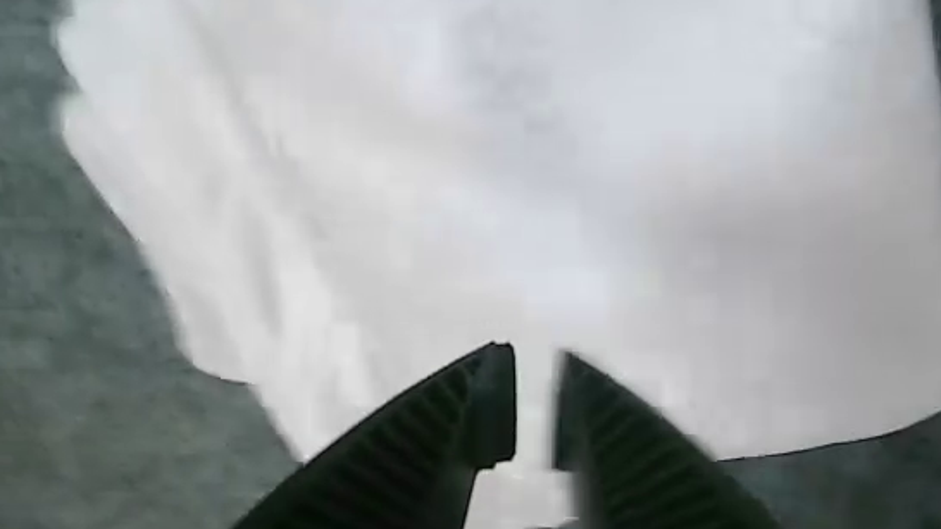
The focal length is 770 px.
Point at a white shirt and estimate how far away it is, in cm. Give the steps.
Location: (517, 121)
Edges: (136, 243), (938, 78)
Span in the image = √((938 - 136)² + (243 - 78)²) = 819 px
Physical span ≈ 18.9 cm
Depth = focal length × physical span / span in the image = 770 × 18.9 / 819 = 17.8 cm
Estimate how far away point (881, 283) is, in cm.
19.4
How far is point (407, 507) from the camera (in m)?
0.09
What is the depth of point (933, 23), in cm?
17.6
